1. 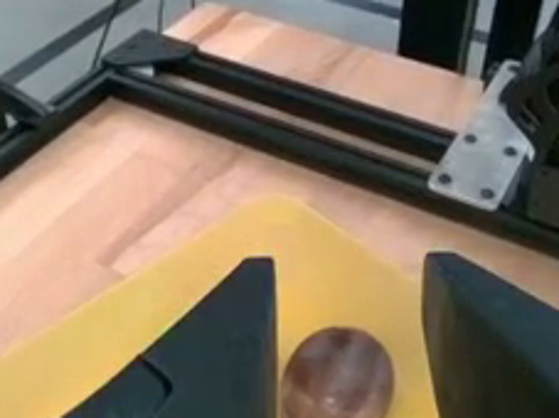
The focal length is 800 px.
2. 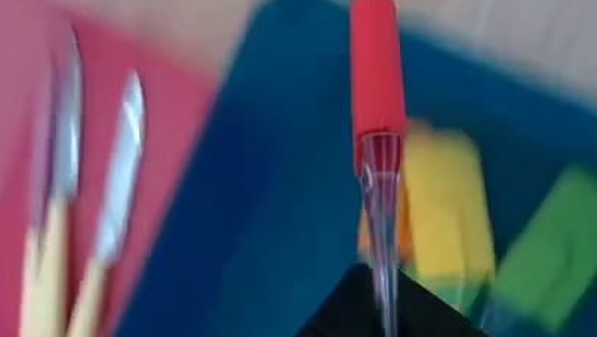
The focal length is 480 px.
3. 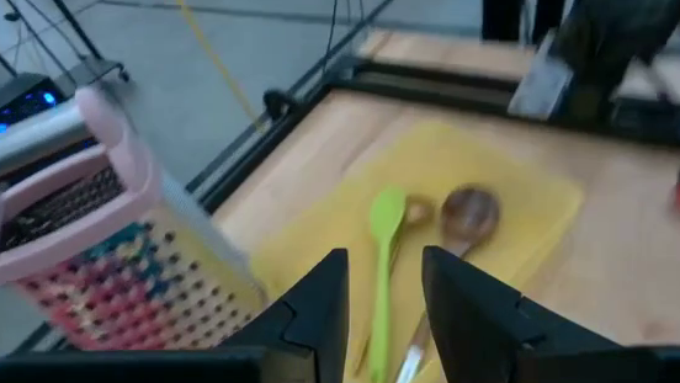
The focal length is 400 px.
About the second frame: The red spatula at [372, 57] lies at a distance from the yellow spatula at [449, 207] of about 0.104 m.
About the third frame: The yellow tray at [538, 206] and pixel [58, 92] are 2.339 m apart.
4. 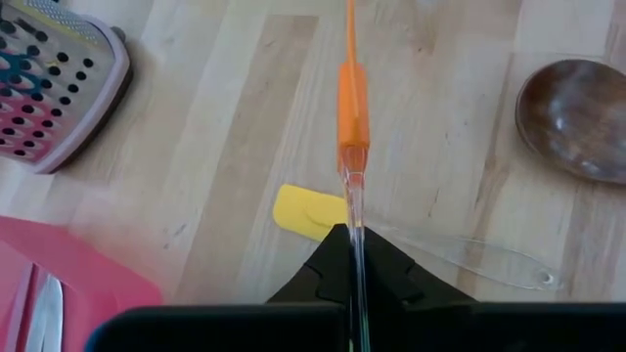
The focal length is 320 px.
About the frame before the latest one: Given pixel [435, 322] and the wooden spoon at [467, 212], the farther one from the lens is the wooden spoon at [467, 212].
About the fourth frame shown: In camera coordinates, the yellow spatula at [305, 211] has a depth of 0.215 m.
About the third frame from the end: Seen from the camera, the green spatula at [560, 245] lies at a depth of 0.185 m.
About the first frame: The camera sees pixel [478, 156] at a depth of 0.585 m.
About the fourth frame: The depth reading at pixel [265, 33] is 0.268 m.
